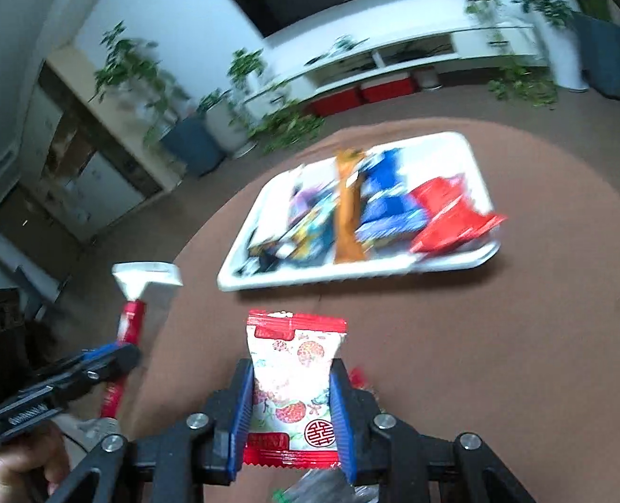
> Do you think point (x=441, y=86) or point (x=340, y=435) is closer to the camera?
point (x=340, y=435)
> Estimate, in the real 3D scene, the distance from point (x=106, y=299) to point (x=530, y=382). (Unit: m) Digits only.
2.62
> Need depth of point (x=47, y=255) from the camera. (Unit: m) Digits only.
3.16
